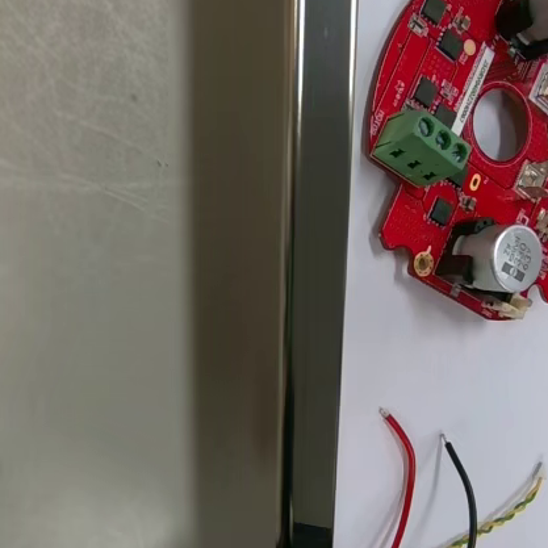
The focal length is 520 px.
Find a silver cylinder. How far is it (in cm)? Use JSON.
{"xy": [498, 259], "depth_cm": 11.3}
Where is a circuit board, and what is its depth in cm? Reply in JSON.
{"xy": [480, 57], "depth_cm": 12.1}
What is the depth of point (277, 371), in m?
0.123
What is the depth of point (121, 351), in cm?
10.2
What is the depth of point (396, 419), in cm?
14.6
